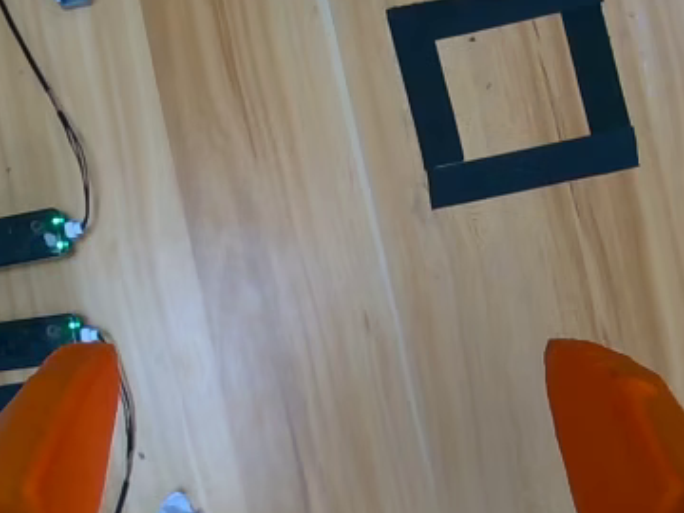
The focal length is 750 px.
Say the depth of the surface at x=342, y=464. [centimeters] 35.6
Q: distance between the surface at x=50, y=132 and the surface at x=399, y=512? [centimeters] 25.6
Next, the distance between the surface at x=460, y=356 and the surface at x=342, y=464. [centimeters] 7.8
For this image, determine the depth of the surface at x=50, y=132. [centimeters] 37.2
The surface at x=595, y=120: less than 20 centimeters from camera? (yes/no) No
